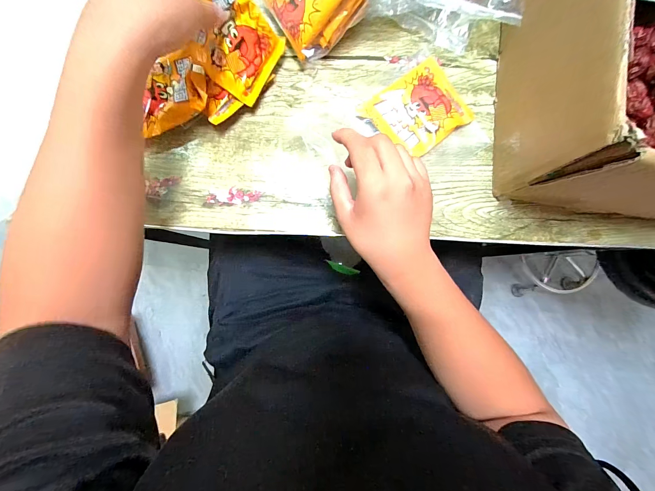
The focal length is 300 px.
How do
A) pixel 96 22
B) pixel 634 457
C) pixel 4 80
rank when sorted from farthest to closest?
pixel 634 457, pixel 4 80, pixel 96 22

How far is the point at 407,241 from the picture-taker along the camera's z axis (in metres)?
0.26

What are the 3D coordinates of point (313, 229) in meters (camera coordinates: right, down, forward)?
(-0.017, -0.020, 0.360)

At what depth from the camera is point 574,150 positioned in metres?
0.24

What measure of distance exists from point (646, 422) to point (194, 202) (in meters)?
1.72

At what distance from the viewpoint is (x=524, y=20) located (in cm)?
32.9

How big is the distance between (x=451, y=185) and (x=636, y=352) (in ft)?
4.33

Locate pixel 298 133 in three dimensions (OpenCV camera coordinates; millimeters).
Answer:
(-35, -138, 367)

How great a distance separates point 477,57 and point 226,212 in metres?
0.37

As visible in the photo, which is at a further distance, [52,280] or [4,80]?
[4,80]

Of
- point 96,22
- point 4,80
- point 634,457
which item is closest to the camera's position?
point 96,22

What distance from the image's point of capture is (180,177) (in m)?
0.36

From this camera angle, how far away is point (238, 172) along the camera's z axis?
1.194 ft

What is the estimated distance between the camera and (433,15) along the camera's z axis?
0.37 m

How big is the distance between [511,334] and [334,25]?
1133 millimetres

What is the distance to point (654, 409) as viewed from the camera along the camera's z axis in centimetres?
113.0

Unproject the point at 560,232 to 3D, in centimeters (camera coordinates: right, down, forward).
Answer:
(28.5, -1.6, 36.4)

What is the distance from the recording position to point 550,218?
0.37 meters

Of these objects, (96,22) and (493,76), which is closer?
(96,22)

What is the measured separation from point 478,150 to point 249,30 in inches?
11.85

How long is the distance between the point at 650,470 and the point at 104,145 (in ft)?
6.06

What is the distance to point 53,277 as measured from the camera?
0.22m
